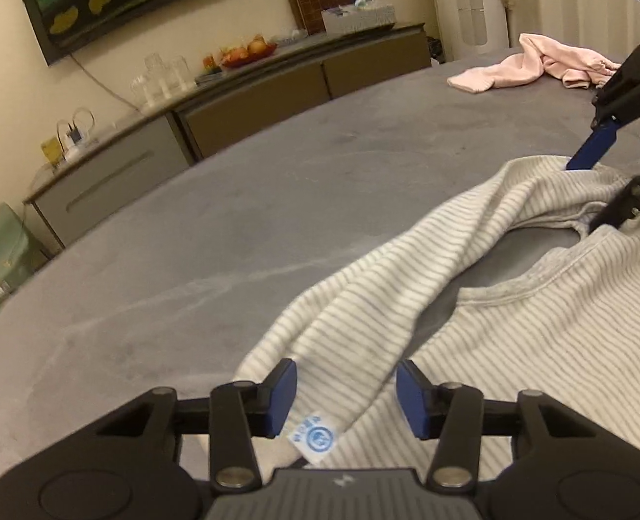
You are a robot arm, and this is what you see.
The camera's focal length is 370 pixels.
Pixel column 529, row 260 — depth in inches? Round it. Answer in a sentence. The photo places pixel column 529, row 260 at a depth of 7 inches.
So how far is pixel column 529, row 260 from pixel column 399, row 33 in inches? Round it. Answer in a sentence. The distance from pixel column 529, row 260 to pixel column 399, row 33 is 60 inches.
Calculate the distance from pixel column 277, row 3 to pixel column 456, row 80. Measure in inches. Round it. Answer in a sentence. Between pixel column 277, row 3 and pixel column 456, row 80, the distance is 55 inches.
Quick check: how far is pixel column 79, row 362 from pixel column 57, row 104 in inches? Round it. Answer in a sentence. Measured in 3D, the distance from pixel column 79, row 362 to pixel column 57, row 104 is 58 inches.
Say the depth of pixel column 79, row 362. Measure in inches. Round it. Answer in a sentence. Judging by eye, pixel column 79, row 362 is 9 inches from the camera.
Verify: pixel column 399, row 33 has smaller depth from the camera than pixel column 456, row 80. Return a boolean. False
